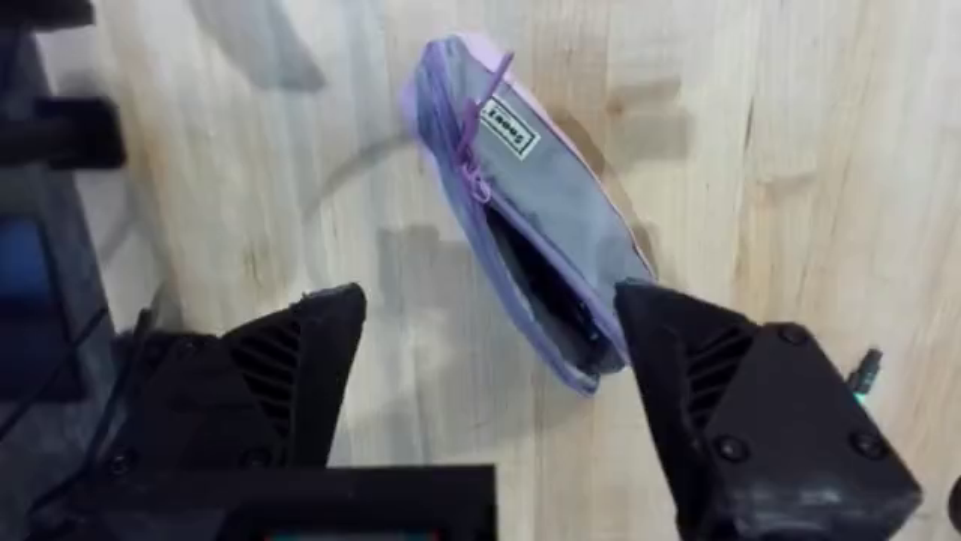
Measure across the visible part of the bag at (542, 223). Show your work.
Actual size ≈ 21.9 cm
Edge pixels: (440, 40), (622, 367)
Size in pixels = √((622 - 440)² + (367 - 40)²) = 374 px
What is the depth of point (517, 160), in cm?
29.6
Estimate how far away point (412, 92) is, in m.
0.330
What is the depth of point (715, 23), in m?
0.330
